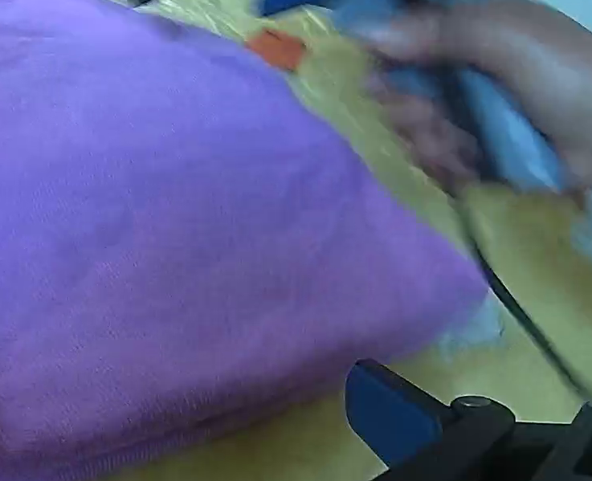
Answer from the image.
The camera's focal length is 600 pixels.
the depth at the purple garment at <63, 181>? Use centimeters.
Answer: 19.3
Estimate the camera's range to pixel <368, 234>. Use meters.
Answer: 0.252
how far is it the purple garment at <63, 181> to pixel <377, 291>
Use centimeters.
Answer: 12.1
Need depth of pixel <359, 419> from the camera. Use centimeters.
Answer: 13.6
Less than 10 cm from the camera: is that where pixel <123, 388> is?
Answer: no
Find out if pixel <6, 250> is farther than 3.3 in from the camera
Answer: yes
